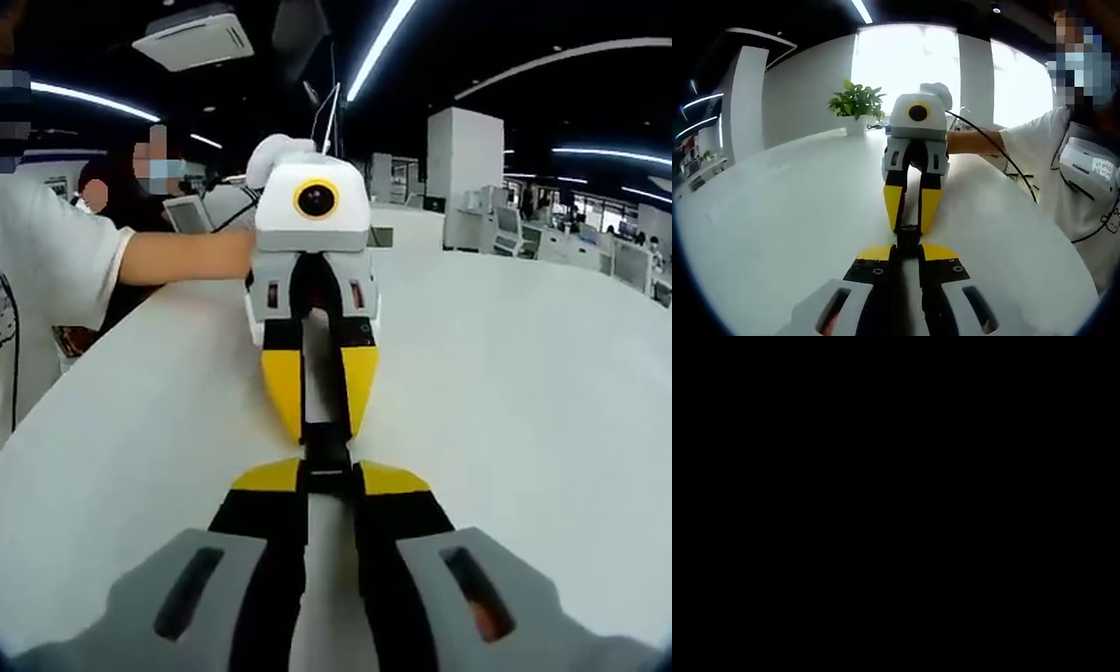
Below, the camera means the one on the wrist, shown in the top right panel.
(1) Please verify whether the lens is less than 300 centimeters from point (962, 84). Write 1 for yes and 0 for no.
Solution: 1
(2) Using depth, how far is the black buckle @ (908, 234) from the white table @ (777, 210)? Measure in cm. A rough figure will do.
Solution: Approx. 20 centimeters
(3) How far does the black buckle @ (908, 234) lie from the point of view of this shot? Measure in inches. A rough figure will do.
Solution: Approx. 5 inches
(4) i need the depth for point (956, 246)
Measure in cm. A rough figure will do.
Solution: Approx. 13 centimeters
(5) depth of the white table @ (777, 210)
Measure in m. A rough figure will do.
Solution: Approx. 0.16 meters
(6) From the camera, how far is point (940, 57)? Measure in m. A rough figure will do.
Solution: Approx. 1.83 meters
